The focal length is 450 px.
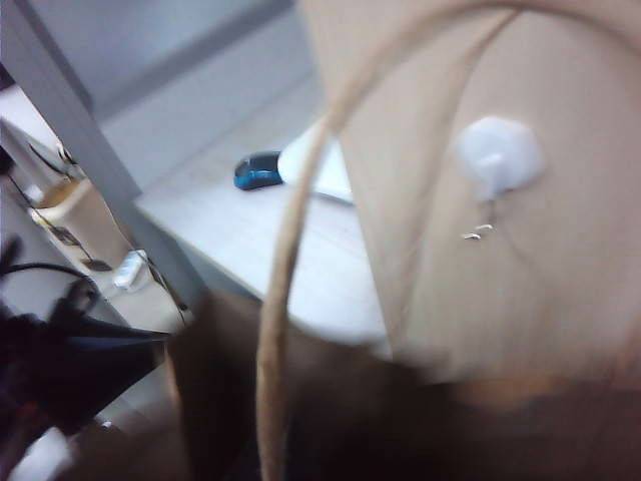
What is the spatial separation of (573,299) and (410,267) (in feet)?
0.305

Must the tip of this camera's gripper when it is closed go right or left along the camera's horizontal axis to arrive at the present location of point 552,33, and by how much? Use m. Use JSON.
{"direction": "right", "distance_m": 0.075}

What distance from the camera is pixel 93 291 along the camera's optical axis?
1.199 ft

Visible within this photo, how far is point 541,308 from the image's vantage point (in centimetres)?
21.5

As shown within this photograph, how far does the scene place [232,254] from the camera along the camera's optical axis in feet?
1.928

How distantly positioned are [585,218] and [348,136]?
0.115 metres

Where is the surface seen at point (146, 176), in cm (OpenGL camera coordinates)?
(-28.8, 10.0, -73.2)

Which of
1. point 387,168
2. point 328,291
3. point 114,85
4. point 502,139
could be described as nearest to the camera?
point 502,139

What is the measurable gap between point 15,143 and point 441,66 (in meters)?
1.858

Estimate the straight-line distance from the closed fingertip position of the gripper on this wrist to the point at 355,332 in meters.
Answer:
0.365

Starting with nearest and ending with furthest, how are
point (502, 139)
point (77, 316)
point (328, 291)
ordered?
point (502, 139), point (77, 316), point (328, 291)

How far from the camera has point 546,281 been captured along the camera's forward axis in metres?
0.202

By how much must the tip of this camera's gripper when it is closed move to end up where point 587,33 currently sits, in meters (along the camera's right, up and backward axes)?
(0.082, 0.094, -0.032)

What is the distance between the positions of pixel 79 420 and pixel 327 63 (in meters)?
0.261

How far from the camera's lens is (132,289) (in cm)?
171.7

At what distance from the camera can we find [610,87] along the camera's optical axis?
13.2 centimetres

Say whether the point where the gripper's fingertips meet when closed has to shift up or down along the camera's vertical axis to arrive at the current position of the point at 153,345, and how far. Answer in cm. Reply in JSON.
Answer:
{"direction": "down", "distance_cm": 3.1}

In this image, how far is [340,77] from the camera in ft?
0.677

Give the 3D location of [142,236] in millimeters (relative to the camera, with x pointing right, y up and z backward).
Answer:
(-307, 3, -765)

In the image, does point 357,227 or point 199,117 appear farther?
point 199,117

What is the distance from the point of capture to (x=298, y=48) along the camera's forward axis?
2.795 feet

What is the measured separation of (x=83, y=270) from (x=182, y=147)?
1395 mm

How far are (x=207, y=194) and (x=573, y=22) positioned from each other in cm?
62.0

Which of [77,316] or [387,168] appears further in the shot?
[77,316]

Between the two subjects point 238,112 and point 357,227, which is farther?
point 238,112

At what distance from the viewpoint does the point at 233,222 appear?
2.067 ft

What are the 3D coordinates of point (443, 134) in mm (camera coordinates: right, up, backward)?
(48, 43, -187)
